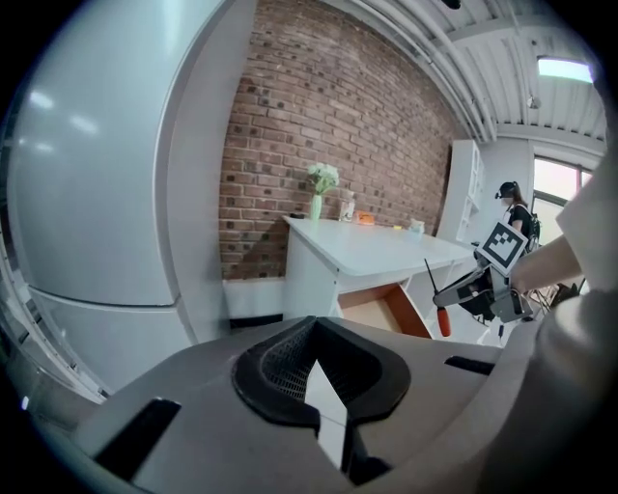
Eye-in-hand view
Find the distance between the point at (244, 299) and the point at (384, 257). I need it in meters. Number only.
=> 0.811
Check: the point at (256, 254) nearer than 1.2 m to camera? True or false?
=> true
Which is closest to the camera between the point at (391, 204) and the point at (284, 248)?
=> point at (284, 248)
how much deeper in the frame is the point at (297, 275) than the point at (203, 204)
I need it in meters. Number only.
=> 0.235
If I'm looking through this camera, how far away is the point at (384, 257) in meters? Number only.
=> 0.345
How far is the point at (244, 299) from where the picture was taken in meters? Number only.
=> 0.812
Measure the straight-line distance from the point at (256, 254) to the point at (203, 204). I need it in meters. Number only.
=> 0.479
